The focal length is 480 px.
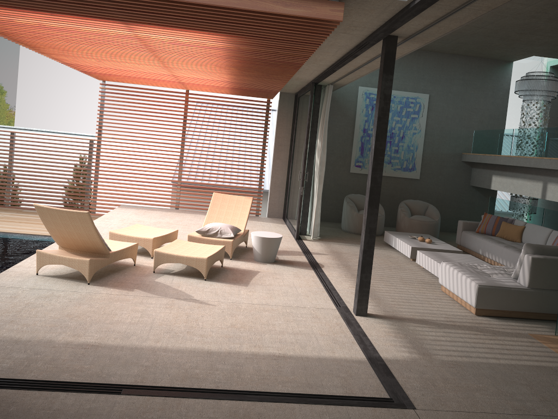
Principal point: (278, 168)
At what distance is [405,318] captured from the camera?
516cm

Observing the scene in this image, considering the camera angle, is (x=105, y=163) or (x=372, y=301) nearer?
(x=372, y=301)

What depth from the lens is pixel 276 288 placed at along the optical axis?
19.2 ft

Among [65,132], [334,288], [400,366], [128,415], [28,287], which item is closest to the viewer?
[128,415]

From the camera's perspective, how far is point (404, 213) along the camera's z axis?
10.4 m

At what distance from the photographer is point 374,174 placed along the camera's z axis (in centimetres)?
502

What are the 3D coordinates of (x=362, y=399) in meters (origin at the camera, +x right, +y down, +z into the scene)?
(0.59, 1.61, 3.38)

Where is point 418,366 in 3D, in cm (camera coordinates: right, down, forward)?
(116, 164, 400)

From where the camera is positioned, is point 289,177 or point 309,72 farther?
point 289,177

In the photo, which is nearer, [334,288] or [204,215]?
[334,288]

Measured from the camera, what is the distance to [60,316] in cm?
435

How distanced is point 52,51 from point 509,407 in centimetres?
717

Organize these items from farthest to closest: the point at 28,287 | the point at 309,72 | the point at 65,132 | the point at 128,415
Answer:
the point at 65,132 → the point at 309,72 → the point at 28,287 → the point at 128,415

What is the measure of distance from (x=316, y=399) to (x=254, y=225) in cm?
695

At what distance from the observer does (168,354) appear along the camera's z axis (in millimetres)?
3802

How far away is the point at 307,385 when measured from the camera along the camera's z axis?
3.54 metres

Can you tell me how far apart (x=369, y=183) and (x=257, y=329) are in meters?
1.86

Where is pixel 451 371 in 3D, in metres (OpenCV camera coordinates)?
(1.42, 1.67, 3.98)

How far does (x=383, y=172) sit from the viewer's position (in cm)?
1158

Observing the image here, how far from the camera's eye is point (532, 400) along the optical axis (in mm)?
3617

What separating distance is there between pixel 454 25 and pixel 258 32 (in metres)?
1.80

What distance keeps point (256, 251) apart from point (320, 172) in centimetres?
261

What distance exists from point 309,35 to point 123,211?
7083 millimetres
